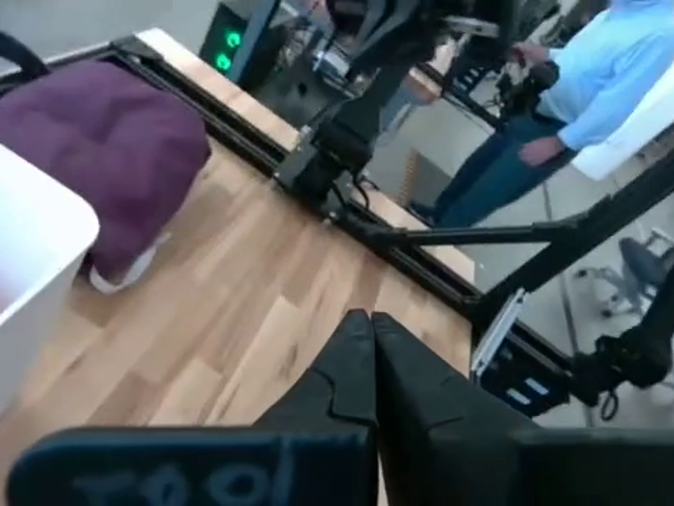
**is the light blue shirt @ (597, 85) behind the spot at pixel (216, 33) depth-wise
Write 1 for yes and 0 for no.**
0

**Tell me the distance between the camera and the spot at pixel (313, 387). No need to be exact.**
3 inches

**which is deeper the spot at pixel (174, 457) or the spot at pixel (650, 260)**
The spot at pixel (650, 260)

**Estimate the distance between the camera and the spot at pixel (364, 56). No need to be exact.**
15 inches

